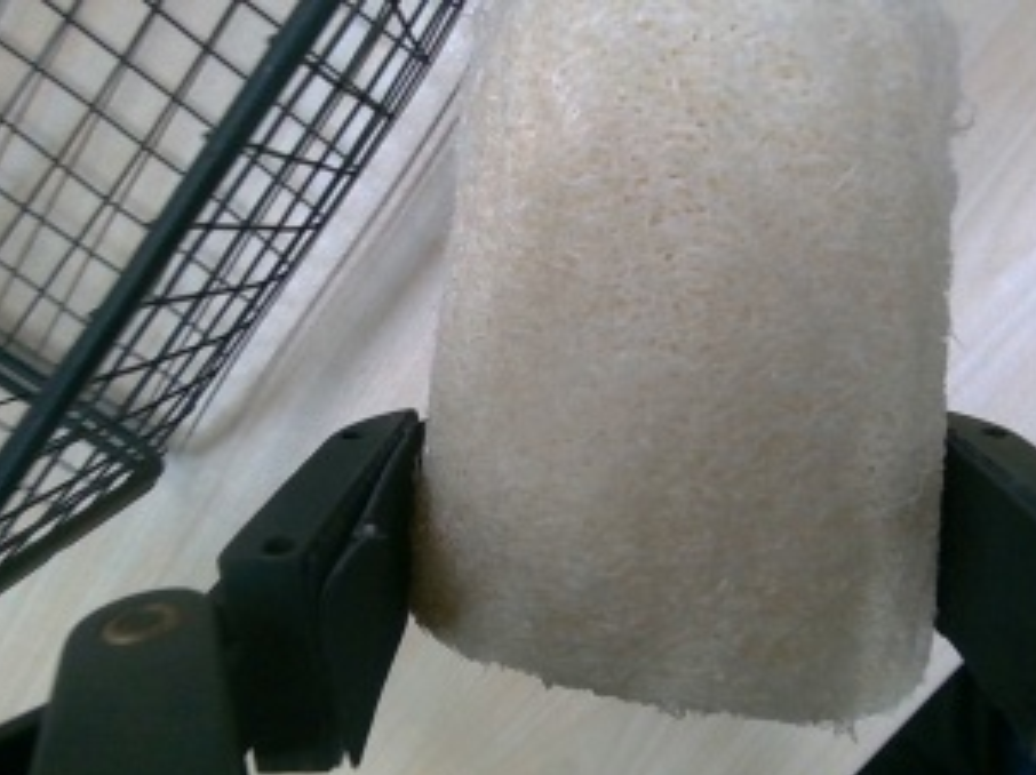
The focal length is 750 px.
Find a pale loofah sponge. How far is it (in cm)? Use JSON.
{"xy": [680, 481], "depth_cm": 7.1}
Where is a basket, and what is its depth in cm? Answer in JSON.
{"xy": [121, 145], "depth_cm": 15.9}
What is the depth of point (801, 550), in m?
0.073
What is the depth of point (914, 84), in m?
0.070
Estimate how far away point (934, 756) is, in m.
0.321
